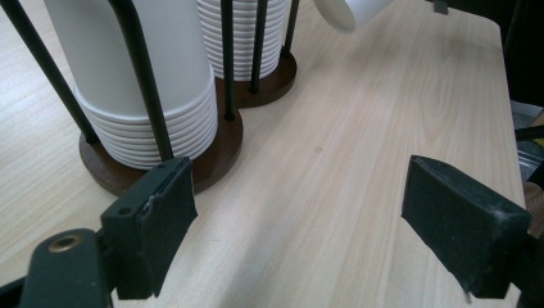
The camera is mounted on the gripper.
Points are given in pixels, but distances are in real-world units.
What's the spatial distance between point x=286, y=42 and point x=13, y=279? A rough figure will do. 10 in
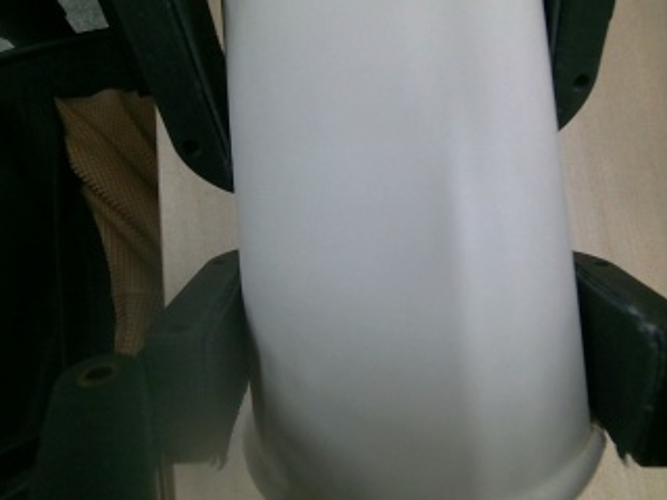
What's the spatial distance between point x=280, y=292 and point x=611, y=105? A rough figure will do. 6 in
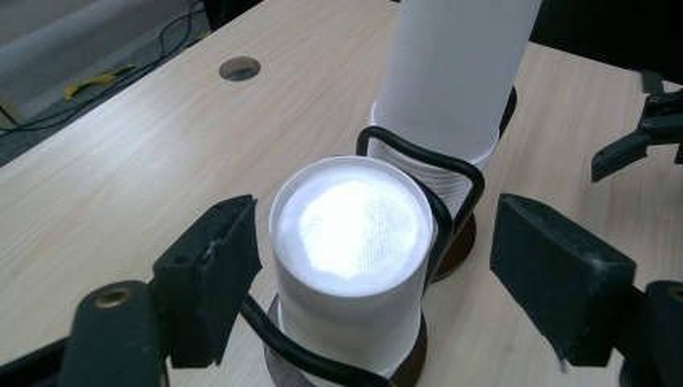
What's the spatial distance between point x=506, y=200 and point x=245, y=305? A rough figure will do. 3 in
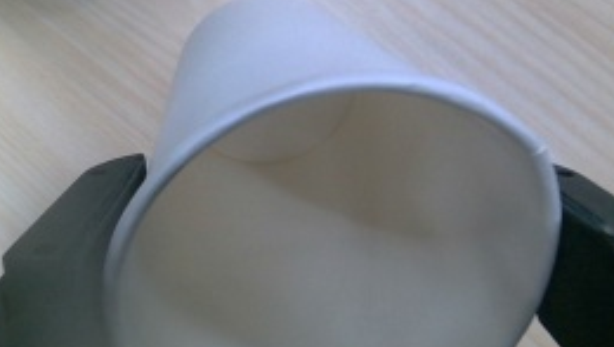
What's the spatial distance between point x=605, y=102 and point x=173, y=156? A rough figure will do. 7 in
